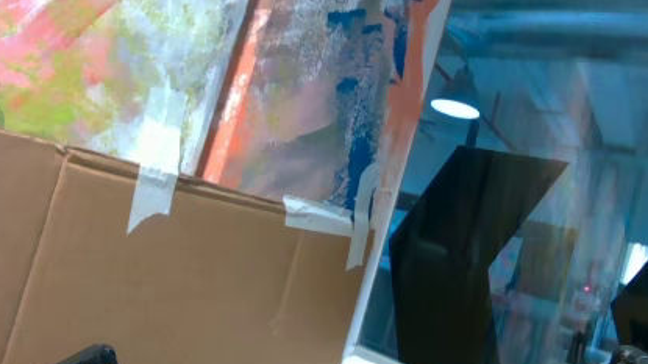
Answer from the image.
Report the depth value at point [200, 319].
663 mm

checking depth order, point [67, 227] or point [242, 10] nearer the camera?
point [67, 227]

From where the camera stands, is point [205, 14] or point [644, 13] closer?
point [205, 14]

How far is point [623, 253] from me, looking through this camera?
766 mm

